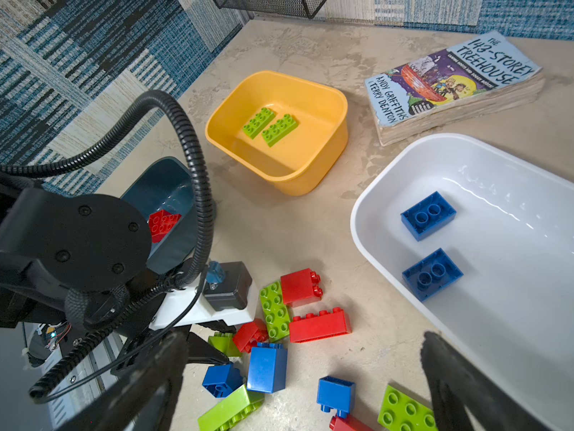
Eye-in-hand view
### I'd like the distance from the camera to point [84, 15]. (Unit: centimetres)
55.9 centimetres

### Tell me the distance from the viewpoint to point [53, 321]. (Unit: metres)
0.449 metres

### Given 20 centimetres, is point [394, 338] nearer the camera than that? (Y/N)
N

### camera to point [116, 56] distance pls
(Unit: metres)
0.622 metres

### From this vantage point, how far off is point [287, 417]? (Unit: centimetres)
26.7 centimetres

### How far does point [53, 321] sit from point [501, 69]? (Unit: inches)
30.9 inches

